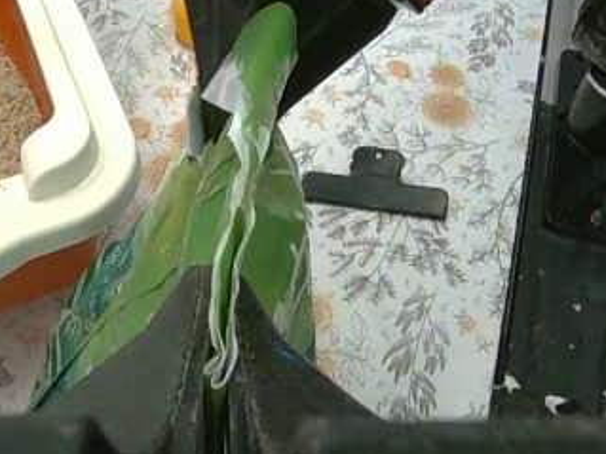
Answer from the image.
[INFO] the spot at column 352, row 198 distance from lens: 524 millimeters
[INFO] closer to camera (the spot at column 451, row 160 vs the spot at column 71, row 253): the spot at column 71, row 253
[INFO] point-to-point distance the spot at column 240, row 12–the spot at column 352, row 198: 320 millimeters
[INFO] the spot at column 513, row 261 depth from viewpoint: 515 millimeters
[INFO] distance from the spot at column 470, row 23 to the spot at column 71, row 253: 421 millimeters
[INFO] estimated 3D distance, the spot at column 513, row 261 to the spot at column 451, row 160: 92 millimeters
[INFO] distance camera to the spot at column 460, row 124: 588 millimeters
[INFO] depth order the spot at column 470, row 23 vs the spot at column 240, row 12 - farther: the spot at column 470, row 23
